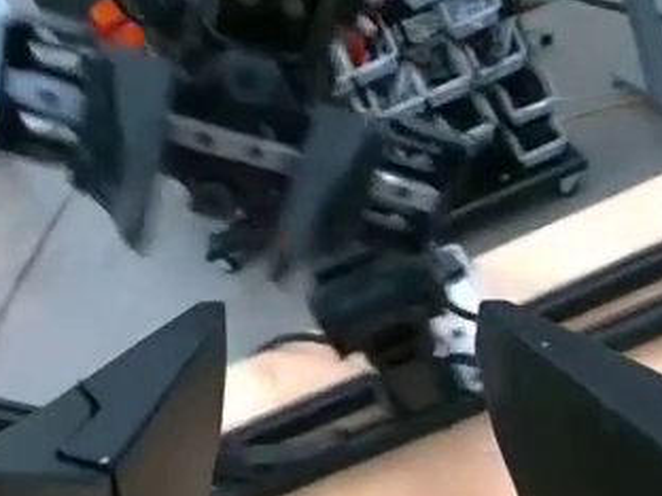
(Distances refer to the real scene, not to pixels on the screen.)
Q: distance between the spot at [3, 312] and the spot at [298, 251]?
Approximately 346.1 cm.
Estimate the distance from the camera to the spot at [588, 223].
Approximately 63.4 cm.
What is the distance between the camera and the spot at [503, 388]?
Approximately 9.7 cm.
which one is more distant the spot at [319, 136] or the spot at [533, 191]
The spot at [533, 191].
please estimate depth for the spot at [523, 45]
Approximately 199.8 cm.
